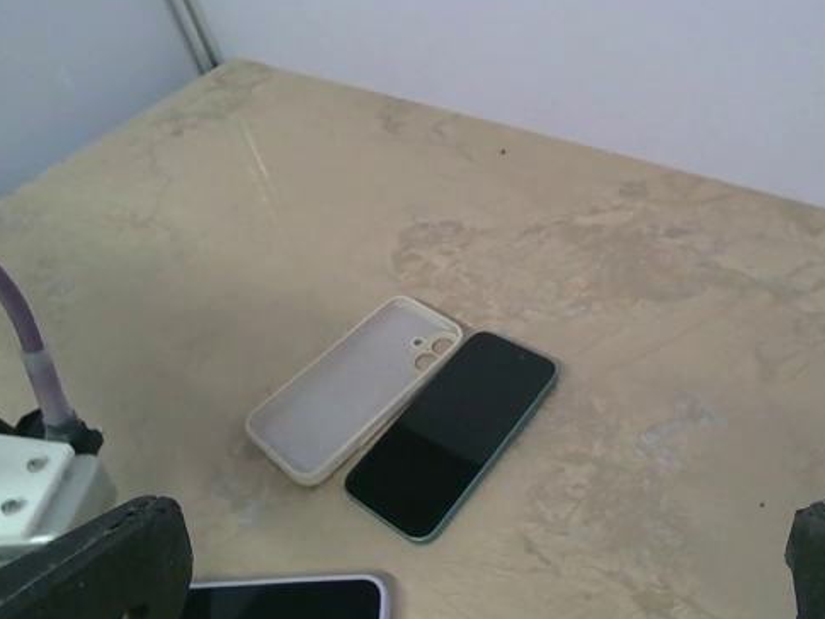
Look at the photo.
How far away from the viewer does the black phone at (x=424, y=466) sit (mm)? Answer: 406 mm.
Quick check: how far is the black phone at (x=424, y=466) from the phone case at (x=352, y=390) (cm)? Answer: 8.8 cm.
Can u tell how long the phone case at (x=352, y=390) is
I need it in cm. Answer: 15.4 cm.
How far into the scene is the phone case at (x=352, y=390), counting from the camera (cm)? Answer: 46.2 cm.
